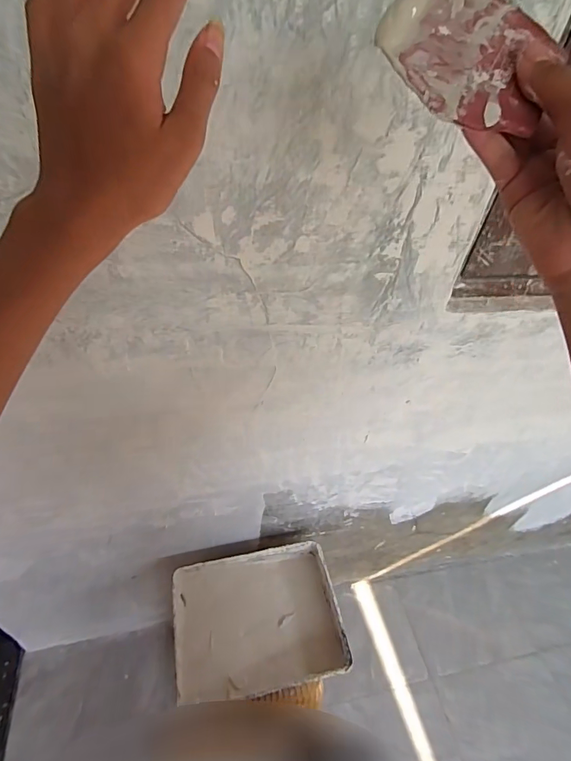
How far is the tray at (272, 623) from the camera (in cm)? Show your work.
Edges: (174, 642), (339, 608)
Actual size ≈ 37.3 cm
Size in the image = sqrt((339 - 174)^2 + (642 - 608)^2) = 168 px
Focal length ≈ 420 px
Depth = focal length * actual size / size in the image = 420 * 37.3 / 168 = 93.2 cm
